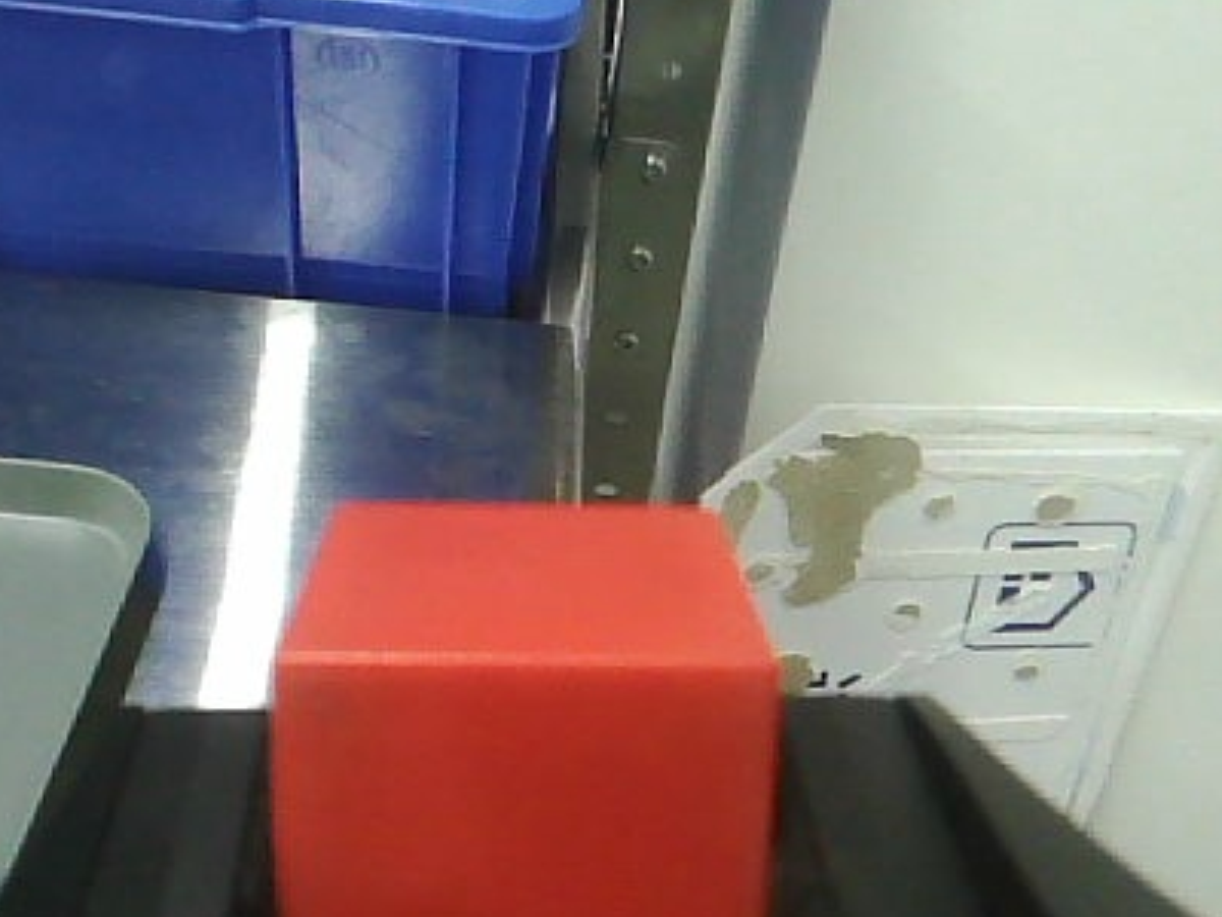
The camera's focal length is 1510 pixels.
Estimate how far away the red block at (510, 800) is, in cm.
10.0
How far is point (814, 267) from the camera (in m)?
0.840
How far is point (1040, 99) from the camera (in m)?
0.779
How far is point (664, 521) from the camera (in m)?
0.127
